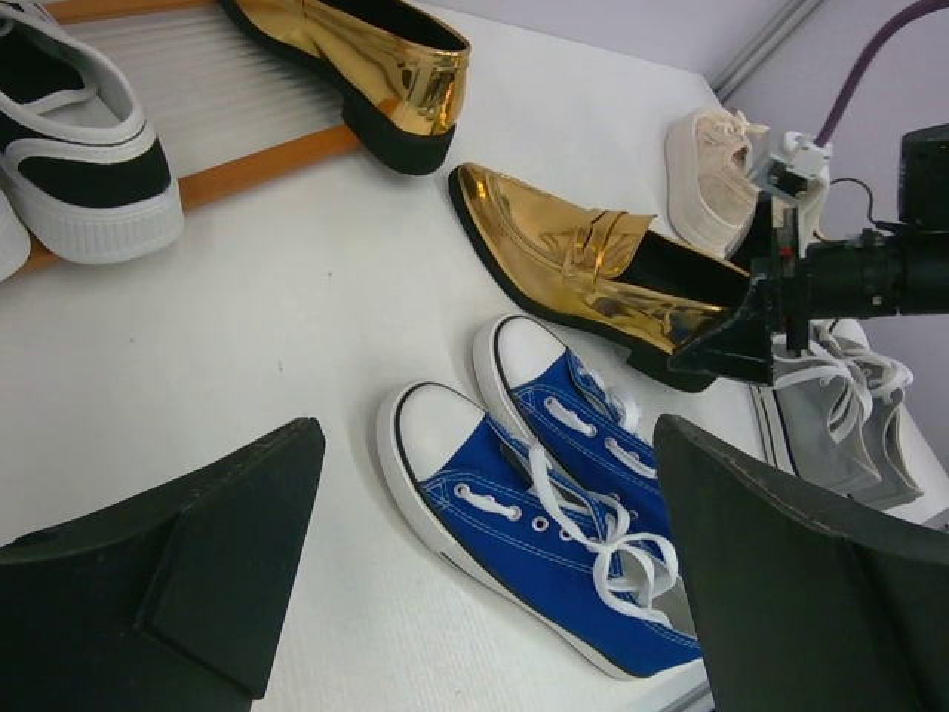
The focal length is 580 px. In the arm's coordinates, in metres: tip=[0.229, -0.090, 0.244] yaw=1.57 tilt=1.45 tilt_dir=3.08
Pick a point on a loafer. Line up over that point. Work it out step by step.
Loafer: at (587, 270)
Where the gripper would land: (307, 588)
Offset right in the picture ≈ 0.174 m
Offset up in the picture ≈ 0.253 m
Picture right, in the arm's axes = (cos(yaw), sin(yaw)) = (cos(1.57), sin(1.57)) = (0.001, 1.000)
Picture up, in the arm's axes = (-sin(yaw), cos(yaw)) = (-1.000, 0.001)
Move = offset right * picture right + offset up * picture up = 0.174 * (0.001, 1.000) + 0.253 * (-1.000, 0.001) = (-0.253, 0.174) m
Target = tip + move = (0.229, -0.090) + (-0.253, 0.174) = (-0.024, 0.084) m
Distance to move = sqrt((-0.253)^2 + 0.174^2) = 0.307 m
Lined up before the move (within 0.02 m)? 0.307 >= 0.02, so no
